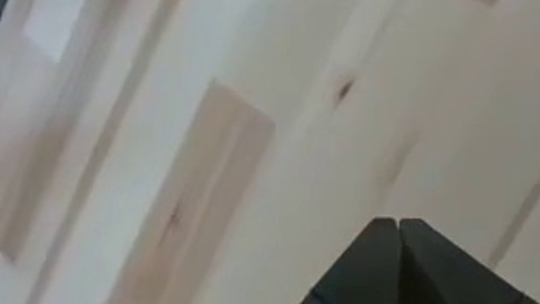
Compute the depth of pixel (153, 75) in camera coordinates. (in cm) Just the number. 27.7
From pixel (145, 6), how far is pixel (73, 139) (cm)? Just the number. 7.4
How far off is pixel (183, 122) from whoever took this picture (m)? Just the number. 0.267
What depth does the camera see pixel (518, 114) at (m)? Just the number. 0.189
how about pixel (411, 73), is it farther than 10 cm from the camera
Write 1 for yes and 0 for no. 1
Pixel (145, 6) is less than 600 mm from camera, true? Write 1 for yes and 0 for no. 1
